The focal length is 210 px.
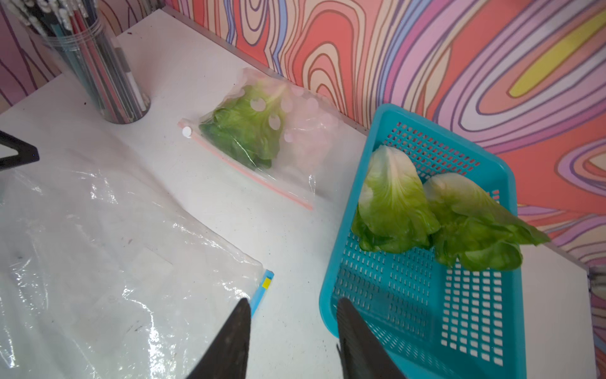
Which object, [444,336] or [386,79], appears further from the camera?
[386,79]

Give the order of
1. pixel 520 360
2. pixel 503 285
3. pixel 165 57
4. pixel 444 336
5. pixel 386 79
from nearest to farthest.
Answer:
pixel 520 360 < pixel 503 285 < pixel 444 336 < pixel 386 79 < pixel 165 57

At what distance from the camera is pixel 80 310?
277mm

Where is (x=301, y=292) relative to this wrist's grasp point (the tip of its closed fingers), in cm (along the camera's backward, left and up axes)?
(-24.1, -1.3, -10.2)

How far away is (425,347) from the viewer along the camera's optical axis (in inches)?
12.96

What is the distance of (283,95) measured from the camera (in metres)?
0.36

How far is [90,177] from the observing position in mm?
337

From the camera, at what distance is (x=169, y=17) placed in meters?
0.49

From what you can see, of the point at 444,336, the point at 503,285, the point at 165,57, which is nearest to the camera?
the point at 503,285

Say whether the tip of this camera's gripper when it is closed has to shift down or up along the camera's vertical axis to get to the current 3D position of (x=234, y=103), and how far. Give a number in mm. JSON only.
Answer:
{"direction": "up", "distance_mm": 172}

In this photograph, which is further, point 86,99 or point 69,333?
point 86,99

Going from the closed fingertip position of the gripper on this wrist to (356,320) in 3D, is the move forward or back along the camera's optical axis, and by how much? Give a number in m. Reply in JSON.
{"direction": "back", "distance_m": 0.018}

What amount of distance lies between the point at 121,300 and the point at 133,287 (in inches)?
0.78

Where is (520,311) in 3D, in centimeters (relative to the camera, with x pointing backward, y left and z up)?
(-27.8, -30.0, -14.9)

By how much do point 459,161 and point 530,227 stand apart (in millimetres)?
154

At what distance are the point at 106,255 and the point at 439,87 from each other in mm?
594

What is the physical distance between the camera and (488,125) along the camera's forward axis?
384mm

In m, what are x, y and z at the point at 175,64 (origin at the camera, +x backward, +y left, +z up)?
(-0.447, 0.246, 0.245)

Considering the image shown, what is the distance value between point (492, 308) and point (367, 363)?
373mm

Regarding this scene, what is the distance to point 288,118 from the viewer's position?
14.42 inches

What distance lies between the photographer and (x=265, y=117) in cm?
33.7

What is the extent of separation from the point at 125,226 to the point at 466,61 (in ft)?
1.91

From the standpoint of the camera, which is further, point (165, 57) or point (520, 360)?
point (165, 57)

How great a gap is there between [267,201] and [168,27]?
443 mm

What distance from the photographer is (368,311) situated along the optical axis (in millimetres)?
340

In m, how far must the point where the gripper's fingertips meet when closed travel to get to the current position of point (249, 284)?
0.26

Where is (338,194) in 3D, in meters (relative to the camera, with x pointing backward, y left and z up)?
(-0.411, -0.089, -0.009)
